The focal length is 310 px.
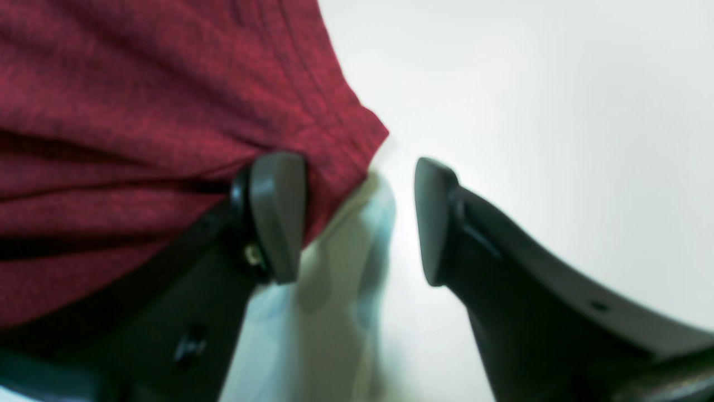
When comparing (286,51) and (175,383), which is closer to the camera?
(175,383)

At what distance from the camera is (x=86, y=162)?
10.3 cm

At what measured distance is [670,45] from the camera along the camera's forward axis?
0.575 ft

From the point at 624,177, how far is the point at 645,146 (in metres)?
0.025

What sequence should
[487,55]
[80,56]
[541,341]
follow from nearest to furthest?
[541,341] < [80,56] < [487,55]

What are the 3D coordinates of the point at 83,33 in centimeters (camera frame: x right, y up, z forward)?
(-9.5, 5.9, 10.5)

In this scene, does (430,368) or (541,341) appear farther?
(430,368)

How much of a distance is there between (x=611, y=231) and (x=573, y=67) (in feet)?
0.270

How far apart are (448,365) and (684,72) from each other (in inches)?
8.64

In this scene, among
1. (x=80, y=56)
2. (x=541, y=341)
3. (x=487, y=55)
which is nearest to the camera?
(x=541, y=341)

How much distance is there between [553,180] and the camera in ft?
0.460

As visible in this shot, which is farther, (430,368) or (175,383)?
(430,368)

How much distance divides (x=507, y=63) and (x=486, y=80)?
0.015 metres

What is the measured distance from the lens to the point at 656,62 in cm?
17.0

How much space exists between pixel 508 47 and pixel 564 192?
72 mm

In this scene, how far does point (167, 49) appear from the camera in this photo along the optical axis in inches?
4.21

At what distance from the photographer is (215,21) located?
0.381 feet

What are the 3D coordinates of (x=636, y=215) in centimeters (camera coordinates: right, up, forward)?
(14.1, -0.7, 15.3)

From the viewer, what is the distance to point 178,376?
0.061 metres

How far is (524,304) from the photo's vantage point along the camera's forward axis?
0.060 meters

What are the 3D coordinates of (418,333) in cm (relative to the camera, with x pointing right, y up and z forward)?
(2.4, -5.2, 12.0)

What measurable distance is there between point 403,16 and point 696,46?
198 mm

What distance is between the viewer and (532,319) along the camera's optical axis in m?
0.058
